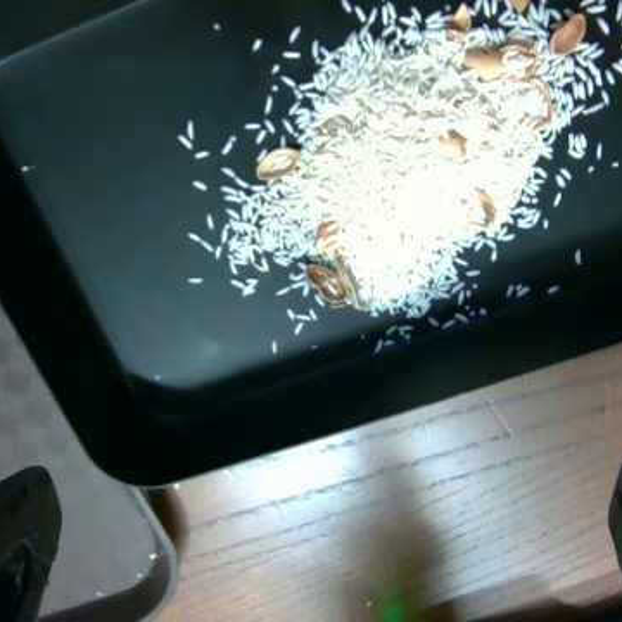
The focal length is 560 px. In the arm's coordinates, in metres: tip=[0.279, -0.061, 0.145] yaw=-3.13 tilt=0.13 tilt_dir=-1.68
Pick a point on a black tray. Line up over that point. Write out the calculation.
Black tray: pixel (45, 92)
Where the gripper would land: (319, 285)
Error right in the image: about -0.107 m
Error up in the image: about 0.078 m
Image right, in the arm's axes = (cos(yaw), sin(yaw)) = (cos(-3.13), sin(-3.13)) = (-1.000, -0.012)
Image up, in the arm's axes = (-sin(yaw), cos(yaw)) = (0.012, -1.000)
Move = error right * image right + error up * image up = -0.107 * (-1.000, -0.012) + 0.078 * (0.012, -1.000) = (0.108, -0.077) m
Goal = tip + move = (0.279, -0.061) + (0.108, -0.077) = (0.387, -0.138) m
Length of the move = sqrt(0.108^2 + (-0.077)^2) = 0.133 m
Lined up to begin with (within 0.02 m)? 0.133 >= 0.02, so no
